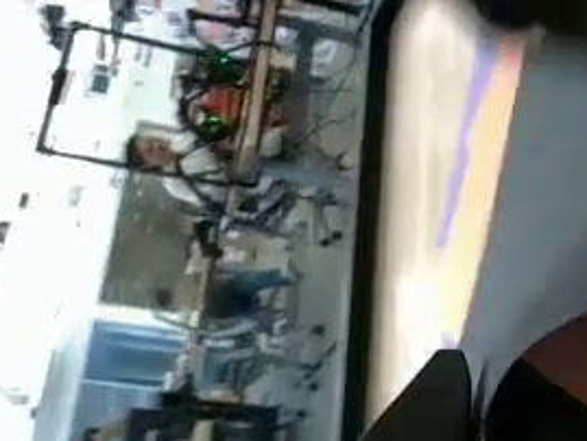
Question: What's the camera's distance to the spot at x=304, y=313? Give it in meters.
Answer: 4.87

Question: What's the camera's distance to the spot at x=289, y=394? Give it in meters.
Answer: 4.70

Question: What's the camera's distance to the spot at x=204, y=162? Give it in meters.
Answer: 4.54

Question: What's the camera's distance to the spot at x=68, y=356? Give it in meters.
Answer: 4.67

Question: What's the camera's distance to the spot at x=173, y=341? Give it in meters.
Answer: 4.76

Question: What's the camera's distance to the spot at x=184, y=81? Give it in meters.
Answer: 4.89

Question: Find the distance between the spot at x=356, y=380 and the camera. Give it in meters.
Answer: 0.55

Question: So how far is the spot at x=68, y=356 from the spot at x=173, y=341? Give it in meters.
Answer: 0.63

